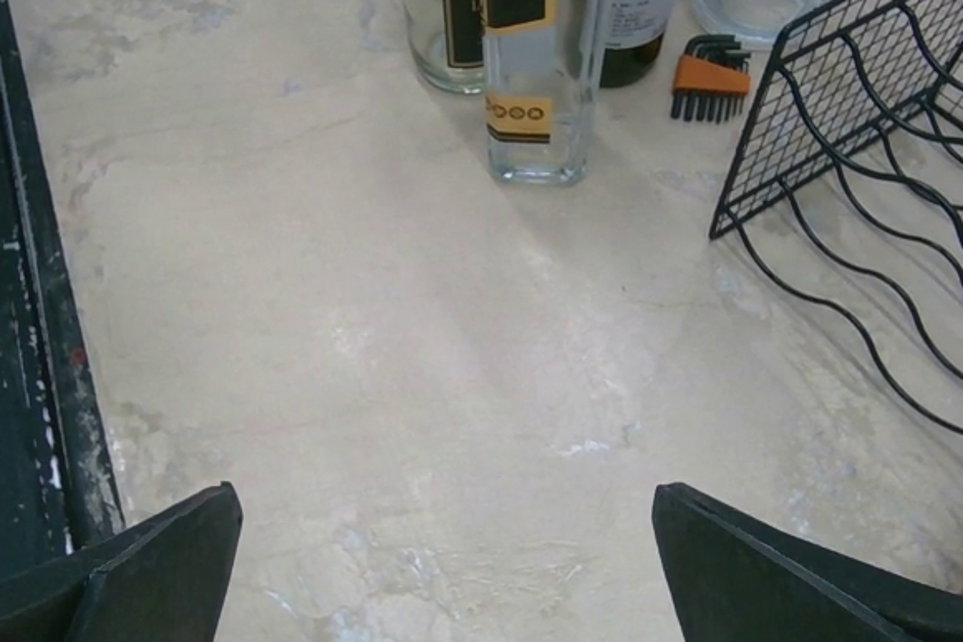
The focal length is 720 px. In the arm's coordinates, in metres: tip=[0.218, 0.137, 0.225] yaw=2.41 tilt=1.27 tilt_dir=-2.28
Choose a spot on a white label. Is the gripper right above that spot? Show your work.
White label: pixel (642, 7)
Going straight down, the gripper lands at: (476, 640)
Error right in the picture ≈ 0.114 m
Error up in the picture ≈ 0.351 m
Picture right, in the arm's axes = (cos(yaw), sin(yaw)) = (cos(2.41), sin(2.41)) = (-0.744, 0.668)
Picture up, in the arm's axes = (-sin(yaw), cos(yaw)) = (-0.668, -0.744)
Move = error right × picture right + error up × picture up = 0.114 × (-0.744, 0.668) + 0.351 × (-0.668, -0.744) = (-0.319, -0.185) m
Target = tip + move = (0.218, 0.137) + (-0.319, -0.185) = (-0.101, -0.048) m
Length of the move = √((-0.319)² + (-0.185)²) = 0.369 m
Lined up (within 0.02 m)? 0.369 ≥ 0.02, so no
